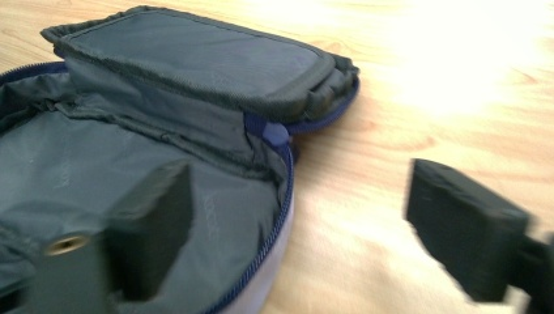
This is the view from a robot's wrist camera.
- depth of the pouch at x=131, y=131
A rough figure will do.
- About 190 millimetres.
- From the camera, how far is the spot at pixel x=310, y=126? A rough figure will do.
- About 138 millimetres.
- Which is further off, the spot at pixel x=162, y=221 or the spot at pixel x=197, y=174?
- The spot at pixel x=197, y=174.
- how far away is the spot at pixel x=303, y=41 from the camera in this shot
A rough figure will do.
- About 221 millimetres.
- Which sits further from the lens, the spot at pixel x=199, y=144 or the spot at pixel x=89, y=33?
- The spot at pixel x=89, y=33.
- quick q: the spot at pixel x=205, y=118 under 300 millimetres from the cam? True or false?
- True.
